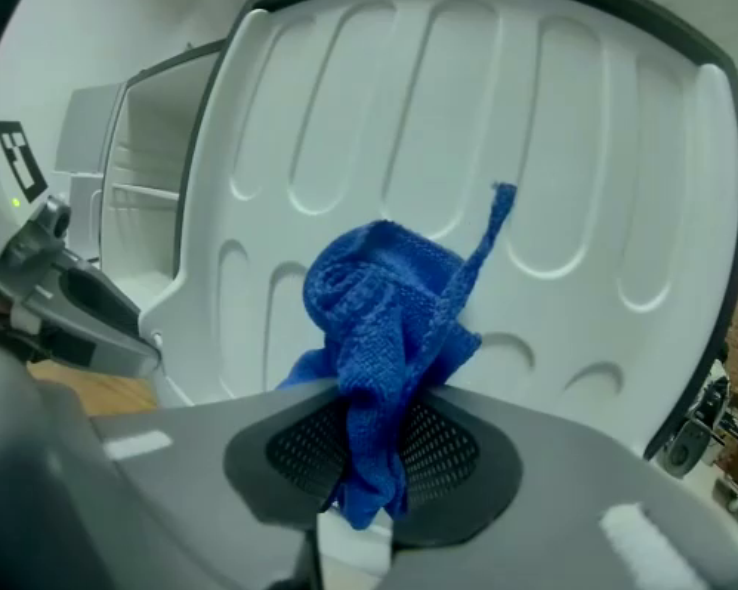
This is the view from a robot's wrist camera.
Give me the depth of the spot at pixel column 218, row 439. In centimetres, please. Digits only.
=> 5.3
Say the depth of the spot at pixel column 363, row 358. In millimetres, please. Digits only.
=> 85
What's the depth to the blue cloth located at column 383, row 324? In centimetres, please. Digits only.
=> 8.9
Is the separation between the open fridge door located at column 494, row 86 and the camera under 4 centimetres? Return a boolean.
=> False
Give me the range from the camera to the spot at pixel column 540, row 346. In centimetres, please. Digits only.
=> 8.9
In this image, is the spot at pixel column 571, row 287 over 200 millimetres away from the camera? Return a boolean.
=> False
